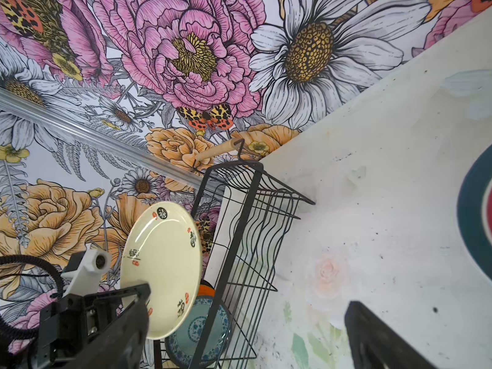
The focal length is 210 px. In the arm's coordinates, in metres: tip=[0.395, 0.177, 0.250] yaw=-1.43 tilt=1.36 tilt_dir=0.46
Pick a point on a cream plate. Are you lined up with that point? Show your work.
Cream plate: pixel (161, 256)
Where the gripper would land, going straight down: (454, 349)
Offset right in the image ~ -0.190 m
Offset up in the image ~ 0.102 m
Image right, in the arm's axes = (cos(yaw), sin(yaw)) = (cos(-1.43), sin(-1.43)) = (0.140, -0.990)
Image up, in the arm's axes = (-sin(yaw), cos(yaw)) = (0.990, 0.140)
Move = offset right * image right + offset up * image up = -0.190 * (0.140, -0.990) + 0.102 * (0.990, 0.140) = (0.074, 0.202) m
New position = tip + move = (0.395, 0.177) + (0.074, 0.202) = (0.469, 0.379) m
Distance to move = sqrt(0.074**2 + 0.202**2) = 0.215 m
Lined up (within 0.02 m)? 0.215 >= 0.02, so no
